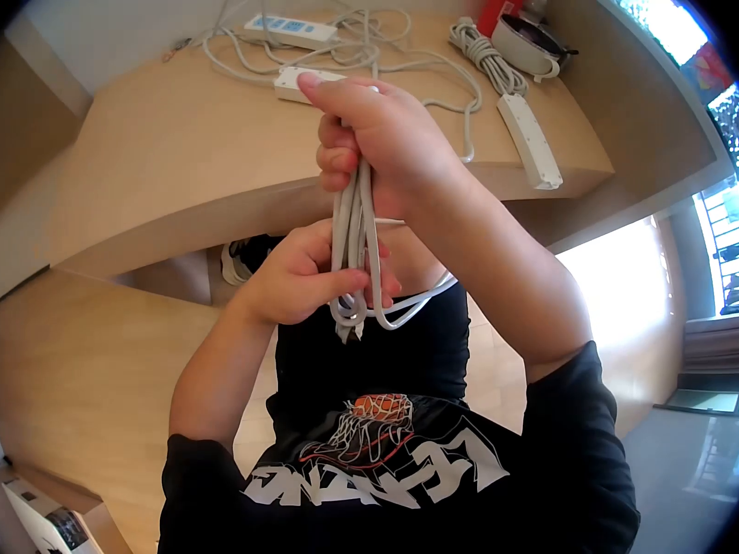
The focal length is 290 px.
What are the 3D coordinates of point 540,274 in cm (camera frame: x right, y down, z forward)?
(13.0, -0.4, 18.8)

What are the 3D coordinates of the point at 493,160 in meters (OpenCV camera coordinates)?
(0.189, -0.178, 0.376)

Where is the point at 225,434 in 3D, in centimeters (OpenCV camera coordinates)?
(-16.4, 18.0, 25.9)

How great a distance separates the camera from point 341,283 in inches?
8.94

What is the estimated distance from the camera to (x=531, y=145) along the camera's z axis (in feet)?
1.16

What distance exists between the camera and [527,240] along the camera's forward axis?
0.631ft

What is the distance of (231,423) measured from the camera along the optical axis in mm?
268

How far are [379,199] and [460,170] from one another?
5.9 cm

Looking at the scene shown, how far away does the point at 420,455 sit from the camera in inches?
8.95

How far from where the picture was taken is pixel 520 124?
360 mm

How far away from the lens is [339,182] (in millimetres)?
177

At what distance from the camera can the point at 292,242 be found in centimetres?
22.3

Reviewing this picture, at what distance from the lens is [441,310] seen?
0.43 metres
